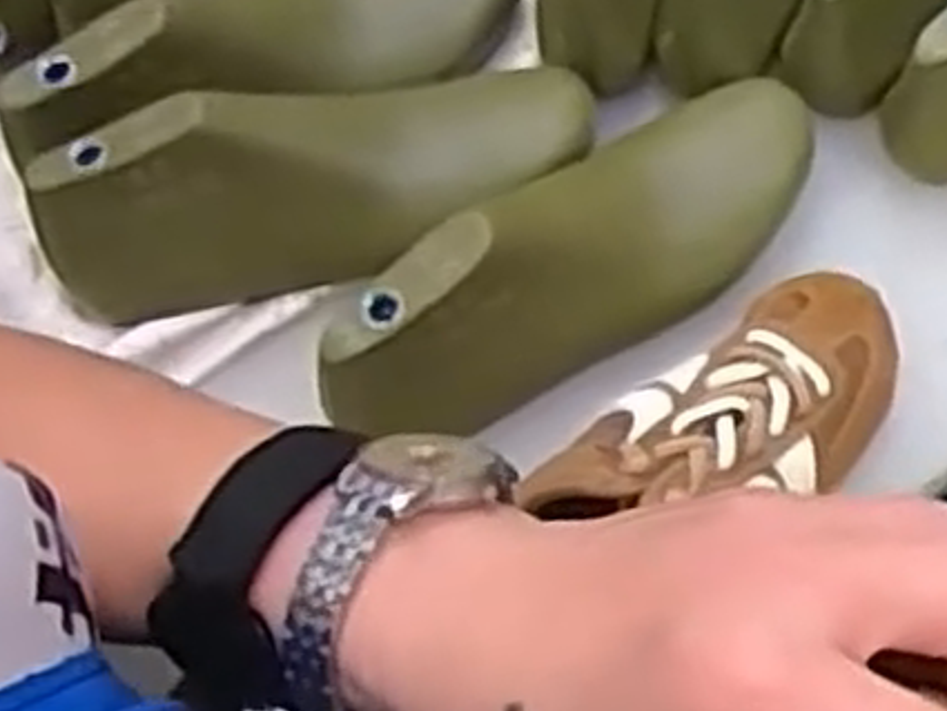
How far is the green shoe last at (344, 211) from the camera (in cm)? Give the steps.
Edge pixels: (37, 233), (594, 122)
Physical size ≈ 23.2 cm
Apparent size = √((594 - 37)² + (233 - 122)²) = 568 px
Focal length ≈ 1620 px
Distance from the camera = focal length × physical size / apparent size = 1620 × 23.2 / 568 = 66.2 cm
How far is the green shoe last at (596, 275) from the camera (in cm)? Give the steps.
Edge pixels: (321, 405), (812, 133)
Physical size ≈ 22.1 cm
Apparent size = √((812 - 321)² + (405 - 133)²) = 561 px
Distance from the camera = focal length × physical size / apparent size = 1620 × 22.1 / 561 = 63.8 cm
